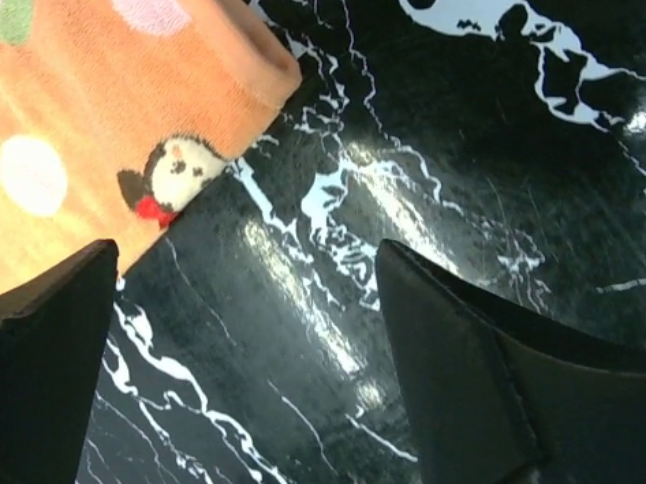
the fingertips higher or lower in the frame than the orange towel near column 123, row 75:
lower
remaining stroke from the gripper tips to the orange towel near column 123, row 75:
8.1 centimetres
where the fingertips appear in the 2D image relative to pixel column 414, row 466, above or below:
above
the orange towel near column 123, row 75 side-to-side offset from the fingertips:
left: 4.6 centimetres
